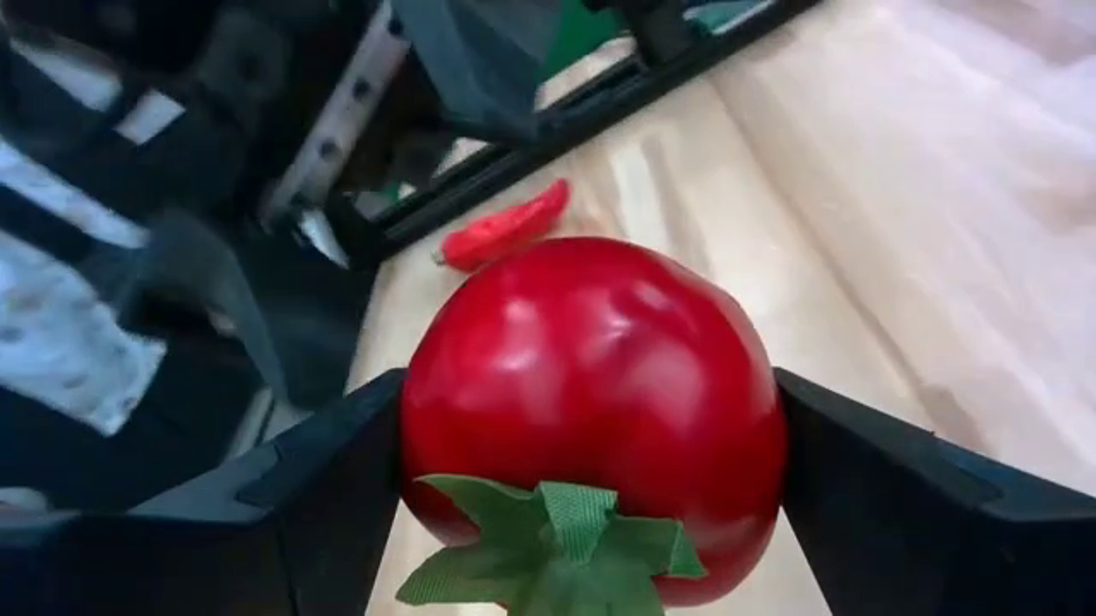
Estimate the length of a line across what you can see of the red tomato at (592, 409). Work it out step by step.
Real size ≈ 6.0 cm
Edge pixels: (413, 359), (783, 462)
Apparent size = √((783 - 413)² + (462 - 359)²) = 384 px
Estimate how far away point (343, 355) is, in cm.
13.5
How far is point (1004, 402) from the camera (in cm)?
20.5
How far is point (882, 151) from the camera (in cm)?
31.4
